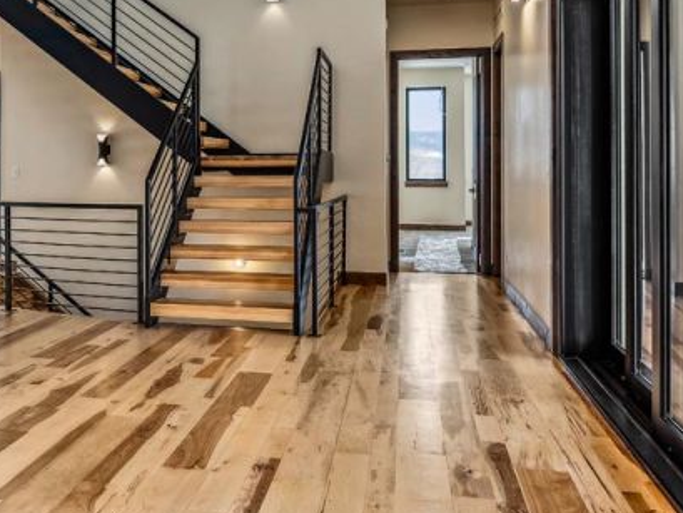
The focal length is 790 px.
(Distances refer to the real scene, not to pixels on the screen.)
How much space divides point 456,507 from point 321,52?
539 centimetres

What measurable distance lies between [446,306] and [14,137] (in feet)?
16.4

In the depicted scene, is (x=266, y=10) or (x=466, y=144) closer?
(x=266, y=10)

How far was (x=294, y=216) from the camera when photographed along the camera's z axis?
5.47 m

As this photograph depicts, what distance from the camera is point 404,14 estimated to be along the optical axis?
29.0 feet

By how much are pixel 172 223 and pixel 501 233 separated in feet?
11.4

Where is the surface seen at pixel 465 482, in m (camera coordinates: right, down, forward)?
(0.42, 0.81, 3.16)

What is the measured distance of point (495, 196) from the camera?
27.5 feet

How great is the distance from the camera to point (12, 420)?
3511 millimetres

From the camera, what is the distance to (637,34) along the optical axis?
383cm

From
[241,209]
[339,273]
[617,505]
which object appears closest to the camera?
[617,505]

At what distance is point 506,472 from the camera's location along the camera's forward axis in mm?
3292

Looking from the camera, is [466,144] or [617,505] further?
[466,144]

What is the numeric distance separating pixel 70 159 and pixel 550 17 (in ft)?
17.6

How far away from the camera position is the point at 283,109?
7.97m

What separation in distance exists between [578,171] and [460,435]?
1780 mm

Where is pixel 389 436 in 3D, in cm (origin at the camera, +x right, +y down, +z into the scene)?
(18, 76, 361)

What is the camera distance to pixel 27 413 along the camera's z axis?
3612mm

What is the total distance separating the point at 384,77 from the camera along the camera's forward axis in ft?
25.9

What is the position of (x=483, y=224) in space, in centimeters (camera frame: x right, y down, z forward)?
(142, -36, 872)

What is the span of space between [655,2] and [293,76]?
16.2 feet

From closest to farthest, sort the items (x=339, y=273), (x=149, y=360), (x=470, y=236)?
1. (x=149, y=360)
2. (x=339, y=273)
3. (x=470, y=236)

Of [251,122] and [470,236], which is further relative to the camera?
[470,236]
